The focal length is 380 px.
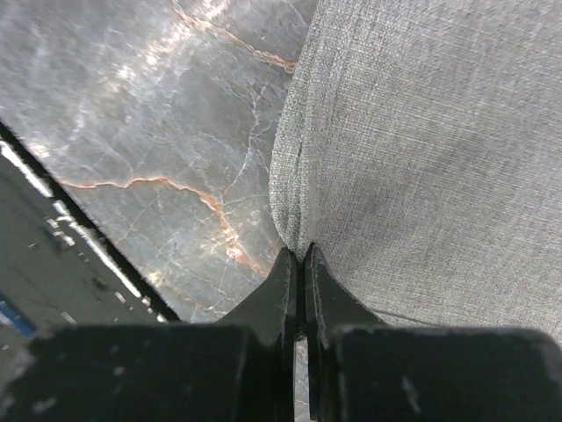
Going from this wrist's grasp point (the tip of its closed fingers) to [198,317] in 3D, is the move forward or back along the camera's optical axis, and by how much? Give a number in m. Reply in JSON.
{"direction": "forward", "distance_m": 0.032}

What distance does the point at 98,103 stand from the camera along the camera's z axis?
149 millimetres

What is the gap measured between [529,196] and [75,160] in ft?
0.601

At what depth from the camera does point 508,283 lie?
0.526 feet

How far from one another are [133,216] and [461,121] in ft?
0.450

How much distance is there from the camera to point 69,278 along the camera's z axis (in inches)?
7.02

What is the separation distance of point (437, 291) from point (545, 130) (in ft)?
0.255

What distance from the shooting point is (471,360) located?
0.102 feet

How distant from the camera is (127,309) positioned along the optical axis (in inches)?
7.18

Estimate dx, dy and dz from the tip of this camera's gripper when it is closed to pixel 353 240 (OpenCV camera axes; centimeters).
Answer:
(2.2, -0.5, 0.9)

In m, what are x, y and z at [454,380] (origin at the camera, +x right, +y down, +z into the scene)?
(0.014, 0.014, 0.030)

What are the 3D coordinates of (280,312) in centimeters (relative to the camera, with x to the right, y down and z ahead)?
(0.0, 2.2, 8.4)

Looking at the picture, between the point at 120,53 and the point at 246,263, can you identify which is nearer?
the point at 120,53

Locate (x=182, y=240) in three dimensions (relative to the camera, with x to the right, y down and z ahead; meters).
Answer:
(-0.042, 0.013, 0.167)

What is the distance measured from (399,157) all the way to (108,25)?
116mm

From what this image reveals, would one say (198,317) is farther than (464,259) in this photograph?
Yes

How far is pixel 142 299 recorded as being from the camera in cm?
18.0

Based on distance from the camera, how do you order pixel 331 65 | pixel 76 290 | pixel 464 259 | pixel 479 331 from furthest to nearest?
pixel 76 290 > pixel 464 259 > pixel 331 65 > pixel 479 331

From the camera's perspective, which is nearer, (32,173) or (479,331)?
(479,331)

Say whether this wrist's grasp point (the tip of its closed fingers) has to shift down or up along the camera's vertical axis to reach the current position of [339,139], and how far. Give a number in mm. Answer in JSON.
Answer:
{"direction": "up", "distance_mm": 44}

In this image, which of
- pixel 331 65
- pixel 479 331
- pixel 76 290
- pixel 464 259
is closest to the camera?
pixel 479 331

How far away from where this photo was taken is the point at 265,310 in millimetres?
85

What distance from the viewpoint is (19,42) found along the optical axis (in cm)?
14.3

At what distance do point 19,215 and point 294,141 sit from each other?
12.2 cm

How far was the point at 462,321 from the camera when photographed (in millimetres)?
170

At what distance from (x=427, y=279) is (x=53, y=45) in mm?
173

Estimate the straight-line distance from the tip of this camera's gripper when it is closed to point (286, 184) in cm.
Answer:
2.9
